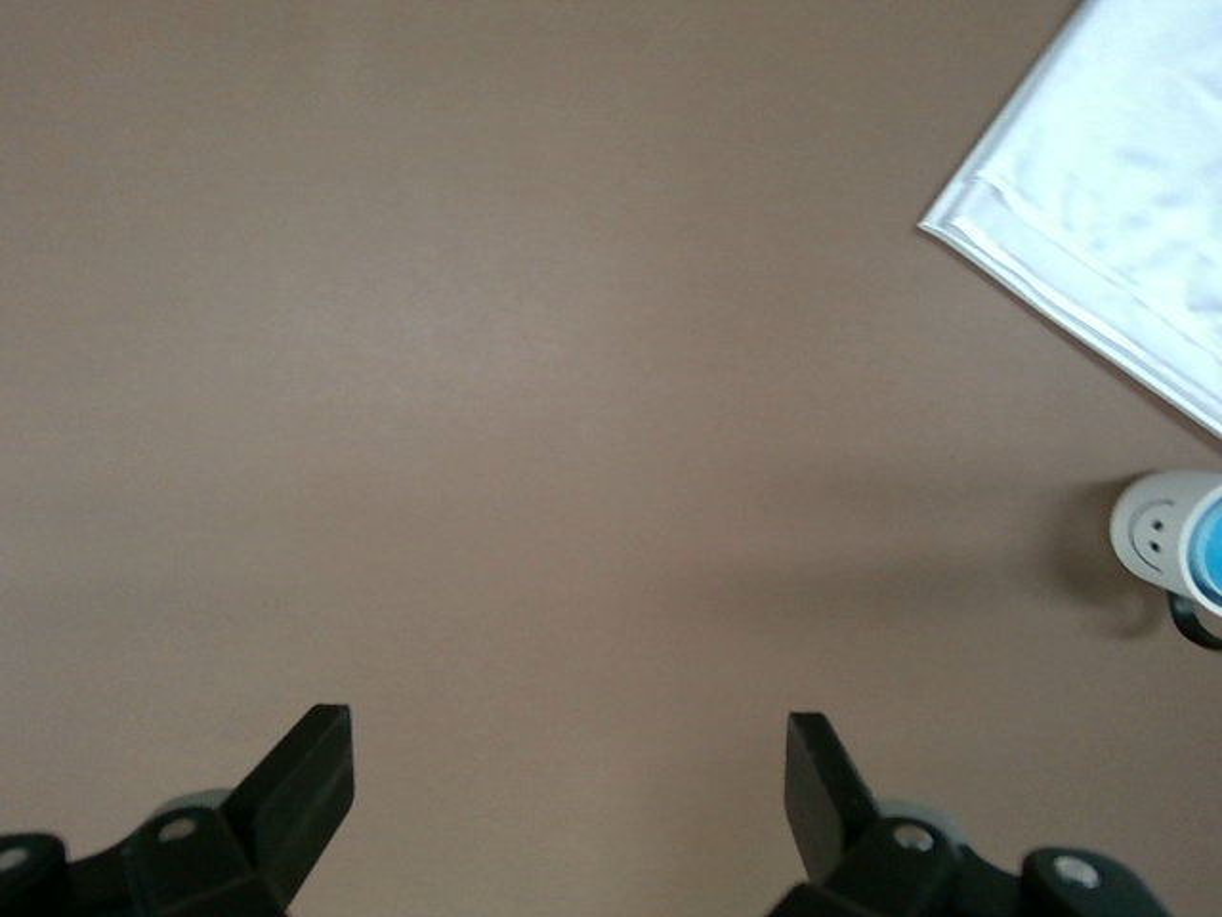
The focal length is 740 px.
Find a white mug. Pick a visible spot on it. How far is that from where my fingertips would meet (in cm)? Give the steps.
Where the fingertips would meet: at (570, 746), depth ≈ 16.4 cm
White mug: at (1169, 514), depth ≈ 51.8 cm
Ahead = object depth - fingertip depth = 51.8 - 16.4 = 35.4 cm
Right of the fingertips ≈ 40.1 cm
Down from the fingertips ≈ -2.8 cm
Straight-line distance = √(ahead² + right² + down²) = √(35.4² + 40.1² + (-2.8)²) = 53.6 cm
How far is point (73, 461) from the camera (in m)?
0.588
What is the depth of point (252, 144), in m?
0.561
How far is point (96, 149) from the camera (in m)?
0.565
